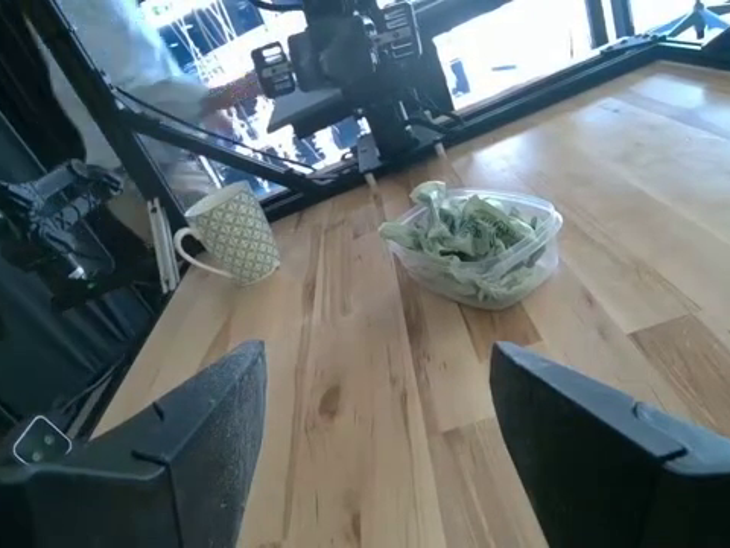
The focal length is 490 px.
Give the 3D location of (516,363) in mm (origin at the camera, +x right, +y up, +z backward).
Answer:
(28, -17, -94)

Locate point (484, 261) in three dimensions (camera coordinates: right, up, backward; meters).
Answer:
(0.084, 0.009, -0.356)

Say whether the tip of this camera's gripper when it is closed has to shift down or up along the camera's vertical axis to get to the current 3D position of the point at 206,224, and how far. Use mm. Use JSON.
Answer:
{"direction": "up", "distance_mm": 74}

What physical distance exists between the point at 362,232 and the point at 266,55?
225 mm

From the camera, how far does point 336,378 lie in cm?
37.4

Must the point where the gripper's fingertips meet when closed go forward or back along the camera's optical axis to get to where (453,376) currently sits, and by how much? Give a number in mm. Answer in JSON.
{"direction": "forward", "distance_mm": 221}

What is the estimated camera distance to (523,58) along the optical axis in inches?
32.14

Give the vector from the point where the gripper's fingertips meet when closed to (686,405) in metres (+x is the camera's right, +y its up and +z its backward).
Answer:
(0.157, -0.047, -0.144)

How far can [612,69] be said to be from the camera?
67.6 centimetres

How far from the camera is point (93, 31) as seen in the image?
2.394 ft

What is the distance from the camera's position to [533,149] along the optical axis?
1.932 ft

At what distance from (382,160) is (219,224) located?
27.9cm

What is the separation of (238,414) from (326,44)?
0.49 meters

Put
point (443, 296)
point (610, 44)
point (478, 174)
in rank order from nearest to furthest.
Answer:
point (443, 296)
point (478, 174)
point (610, 44)

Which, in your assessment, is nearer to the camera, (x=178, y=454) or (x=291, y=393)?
(x=178, y=454)

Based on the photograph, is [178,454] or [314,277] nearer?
[178,454]

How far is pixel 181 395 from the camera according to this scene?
7.8 centimetres

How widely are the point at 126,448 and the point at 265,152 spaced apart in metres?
0.78

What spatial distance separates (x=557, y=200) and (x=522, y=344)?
195mm

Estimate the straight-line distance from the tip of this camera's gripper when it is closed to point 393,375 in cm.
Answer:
25.1

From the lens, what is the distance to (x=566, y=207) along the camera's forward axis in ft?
1.49

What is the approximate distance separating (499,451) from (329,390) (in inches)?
5.42

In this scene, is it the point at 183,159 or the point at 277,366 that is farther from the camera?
the point at 183,159

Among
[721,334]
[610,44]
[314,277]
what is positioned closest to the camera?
[721,334]

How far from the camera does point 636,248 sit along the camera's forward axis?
0.37 metres

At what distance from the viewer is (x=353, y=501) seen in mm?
277

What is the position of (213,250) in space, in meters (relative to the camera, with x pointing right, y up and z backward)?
(-0.176, 0.027, -0.560)
